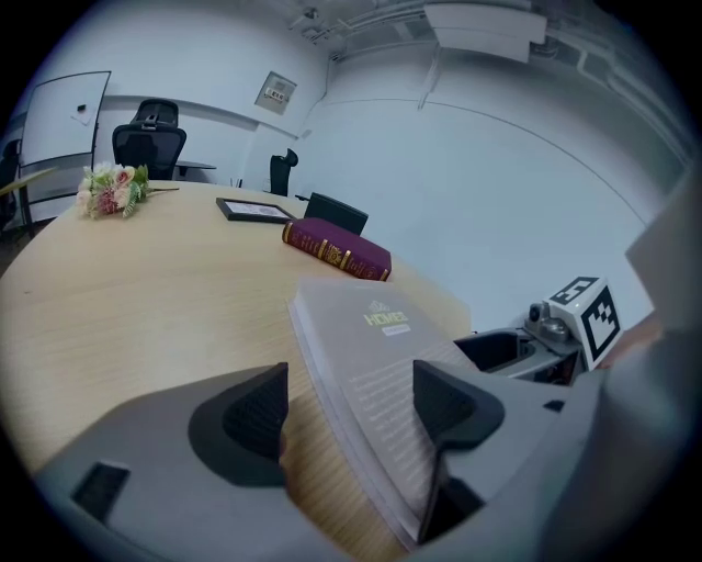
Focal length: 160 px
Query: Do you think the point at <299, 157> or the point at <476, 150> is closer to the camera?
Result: The point at <476, 150>.
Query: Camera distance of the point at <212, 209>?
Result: Roughly 312 millimetres.
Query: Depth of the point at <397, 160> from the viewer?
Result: Roughly 1373 millimetres.
